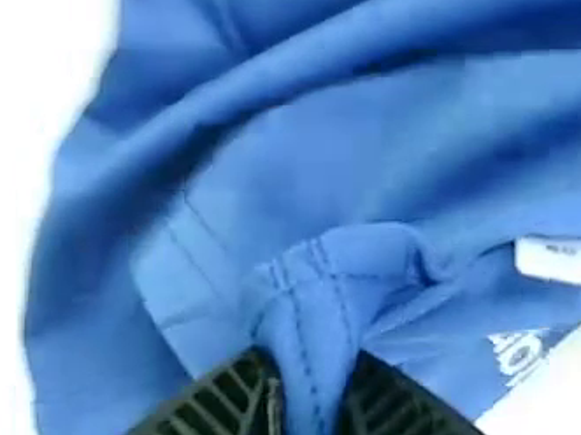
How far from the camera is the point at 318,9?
19.2 cm

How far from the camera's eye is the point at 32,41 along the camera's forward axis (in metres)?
0.233

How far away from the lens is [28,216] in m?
0.247

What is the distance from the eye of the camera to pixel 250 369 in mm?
124

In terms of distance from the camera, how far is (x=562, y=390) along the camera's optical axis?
9.20 inches

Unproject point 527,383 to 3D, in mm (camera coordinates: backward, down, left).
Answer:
(-235, 51, -72)

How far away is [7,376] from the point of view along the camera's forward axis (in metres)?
0.262

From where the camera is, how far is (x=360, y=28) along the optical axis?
0.595 feet

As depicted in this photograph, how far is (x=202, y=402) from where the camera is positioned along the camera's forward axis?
0.377 ft

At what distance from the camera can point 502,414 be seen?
239 mm
